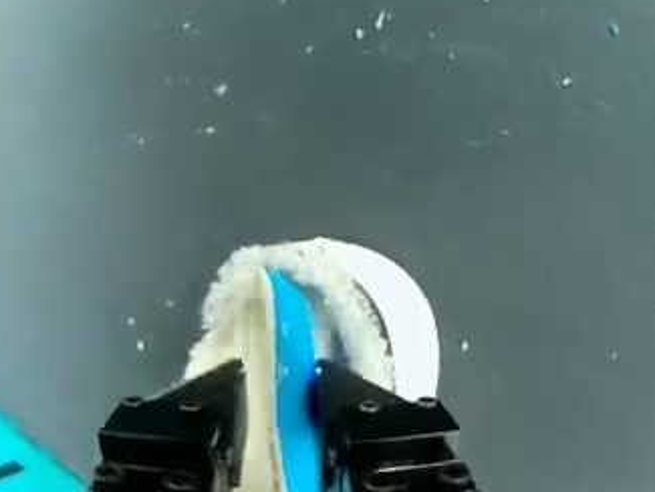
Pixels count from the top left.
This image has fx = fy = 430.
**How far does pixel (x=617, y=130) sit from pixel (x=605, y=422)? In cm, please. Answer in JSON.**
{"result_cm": 11.0}

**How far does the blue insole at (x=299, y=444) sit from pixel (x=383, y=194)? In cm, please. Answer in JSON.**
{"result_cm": 9.3}

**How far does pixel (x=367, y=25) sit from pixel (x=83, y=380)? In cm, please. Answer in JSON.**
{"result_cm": 24.8}

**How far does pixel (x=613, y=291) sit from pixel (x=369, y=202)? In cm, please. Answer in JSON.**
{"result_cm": 10.0}

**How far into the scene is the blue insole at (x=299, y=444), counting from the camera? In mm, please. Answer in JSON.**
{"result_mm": 104}

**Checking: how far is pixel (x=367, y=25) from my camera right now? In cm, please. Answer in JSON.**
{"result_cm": 15.4}

